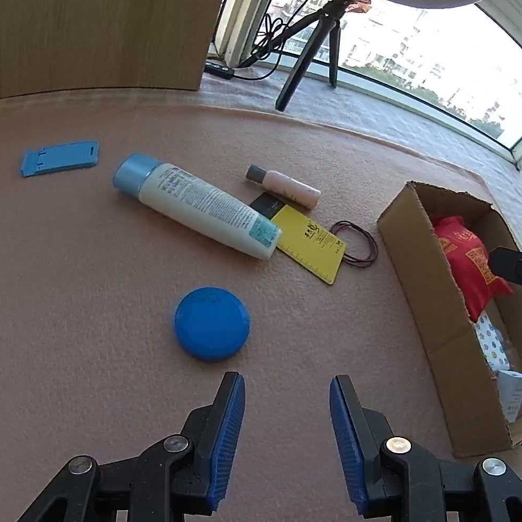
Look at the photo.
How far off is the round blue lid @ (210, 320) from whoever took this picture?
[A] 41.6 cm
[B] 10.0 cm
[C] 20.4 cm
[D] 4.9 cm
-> [C] 20.4 cm
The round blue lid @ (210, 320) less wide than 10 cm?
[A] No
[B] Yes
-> [B] Yes
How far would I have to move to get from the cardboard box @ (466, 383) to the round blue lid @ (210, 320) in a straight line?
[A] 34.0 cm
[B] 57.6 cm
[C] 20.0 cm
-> [C] 20.0 cm
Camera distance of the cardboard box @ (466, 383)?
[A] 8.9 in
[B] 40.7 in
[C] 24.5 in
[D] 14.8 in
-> [A] 8.9 in
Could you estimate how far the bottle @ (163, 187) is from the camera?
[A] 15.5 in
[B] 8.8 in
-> [B] 8.8 in
